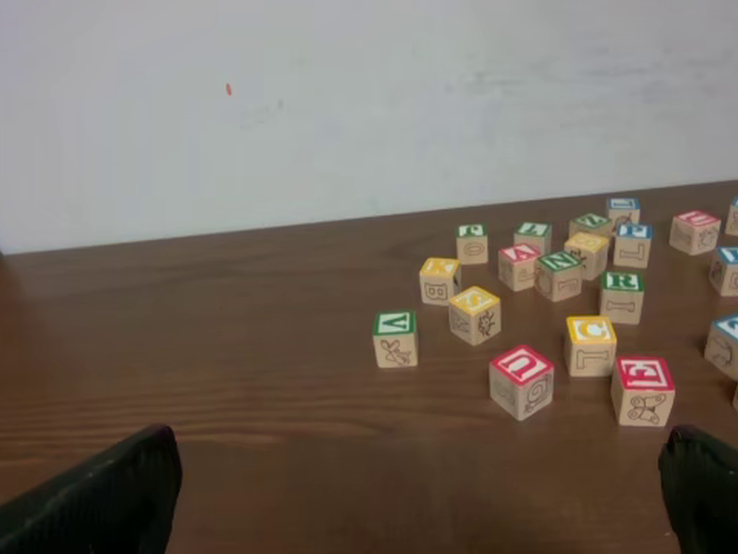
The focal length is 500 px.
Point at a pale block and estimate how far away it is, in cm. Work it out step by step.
Pixel: (643, 387)
Edges: (641, 425), (644, 357)
Size in the image = √((644 - 641)² + (425 - 357)²) = 68 px
Physical size ≈ 4.0 cm
Distance = focal length · physical size / size in the image = 500 · 4.0 / 68 = 29.4 cm
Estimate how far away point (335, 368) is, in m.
0.379
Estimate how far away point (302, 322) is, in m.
0.437
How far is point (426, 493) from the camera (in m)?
0.279
